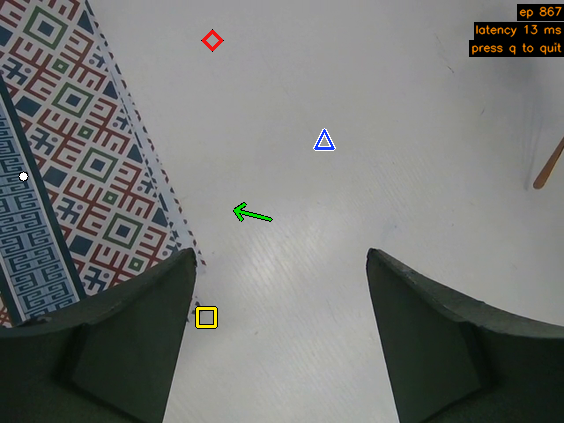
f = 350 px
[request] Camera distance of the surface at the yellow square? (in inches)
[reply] 12.1 inches
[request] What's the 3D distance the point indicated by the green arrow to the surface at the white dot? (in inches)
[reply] 6.8 inches
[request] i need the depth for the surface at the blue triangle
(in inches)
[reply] 14.5 inches
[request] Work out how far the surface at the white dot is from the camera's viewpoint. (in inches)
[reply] 10.7 inches
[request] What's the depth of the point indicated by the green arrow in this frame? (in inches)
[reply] 13.0 inches
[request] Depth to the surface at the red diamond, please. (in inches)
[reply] 13.8 inches
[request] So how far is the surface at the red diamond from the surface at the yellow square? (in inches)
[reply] 10.8 inches
